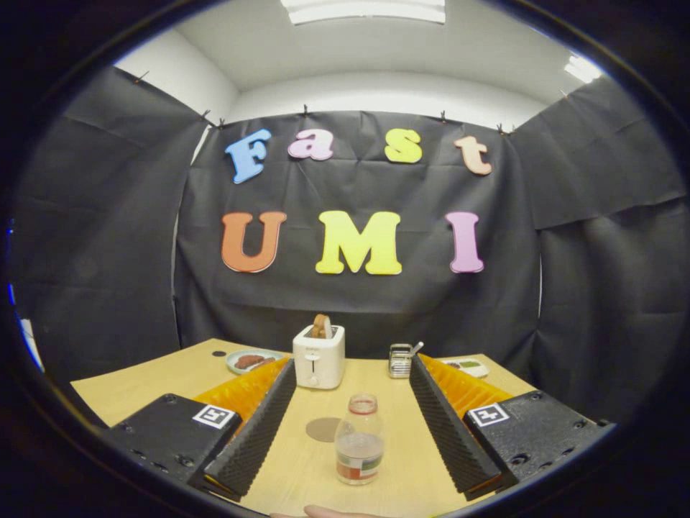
depth to pixel (419, 149) - 40in.
pixel (333, 139) depth from viewpoint - 41in.
pixel (387, 393) camera distance - 20in.
shallower of pixel (450, 153) and pixel (348, 333) - Pixel (348, 333).
